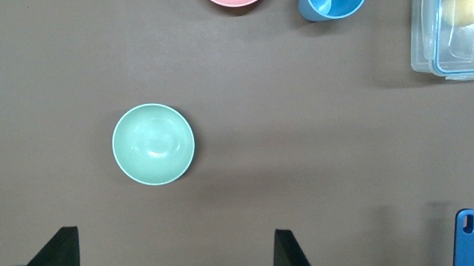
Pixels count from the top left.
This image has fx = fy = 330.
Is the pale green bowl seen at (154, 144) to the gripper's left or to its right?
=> left
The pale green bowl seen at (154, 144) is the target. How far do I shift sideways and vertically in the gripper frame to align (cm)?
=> left: 6.9 centimeters, down: 4.1 centimeters
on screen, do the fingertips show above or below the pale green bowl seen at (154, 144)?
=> below
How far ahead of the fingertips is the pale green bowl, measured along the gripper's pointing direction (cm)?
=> 42.4 centimeters
